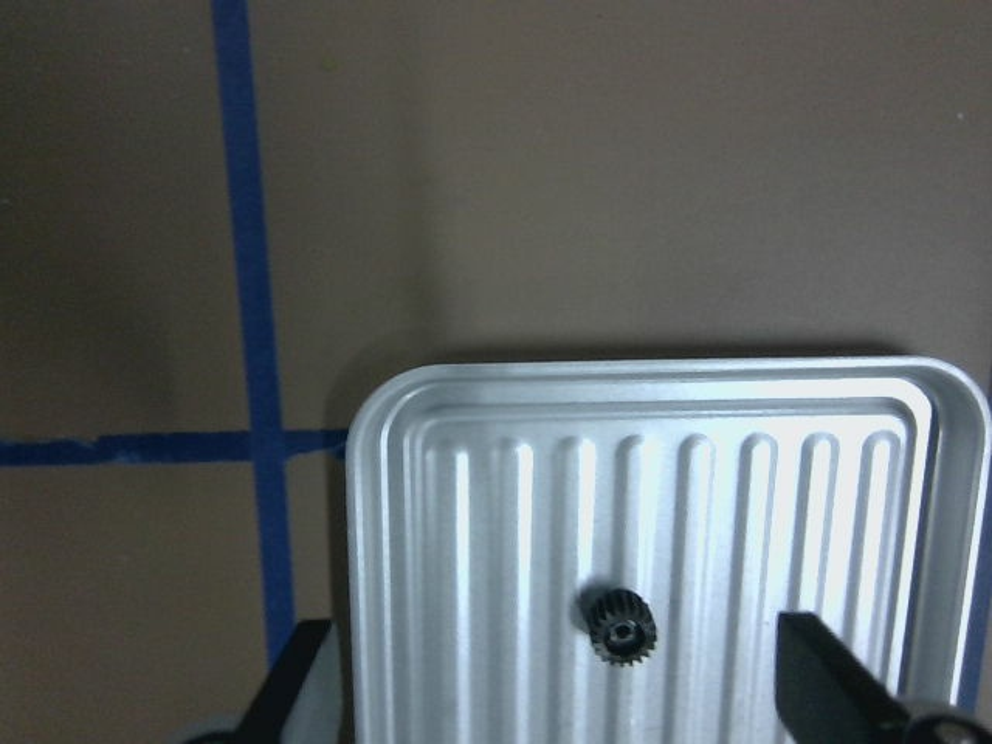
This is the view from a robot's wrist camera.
Right or left: which way to slide the gripper toward the small black bearing gear?
A) right B) left
A)

In the image from the wrist camera, what shift lines the gripper up on the ribbed metal tray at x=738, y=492?
A) left: 2.6 inches, up: 0.4 inches B) right: 2.6 inches, up: 0.4 inches
B)

How far is it, along the gripper's heading, from the fingertips to the ribbed metal tray?
A) 1.7 inches B) 3.0 inches
B)

if the hand moves 1 inch straight ahead, does it still fall short of the small black bearing gear
A) No B) Yes
B)

